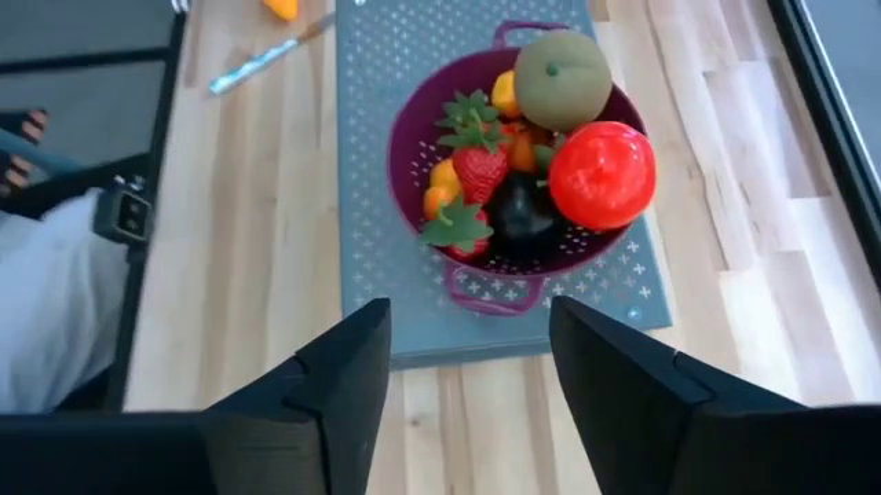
Measured across, the pink-red ball near (602, 175) comes to 5.1cm.
In reality, the small red strawberries near (478, 173) is 2.5cm wide.
Depth-wise, of the brown-green oval fruit near (562, 80) and the dark purple colander bowl near (413, 143), the nearer is the brown-green oval fruit.
Relative to the camera, the small red strawberries near (478, 173) sits at a depth of 23.9cm.
The distance from the camera to the dark round fruit near (523, 216) is 25.2cm.
The Euclidean distance from the pink-red ball near (602, 175) to the brown-green oval fruit near (562, 80) measures 5.2cm.
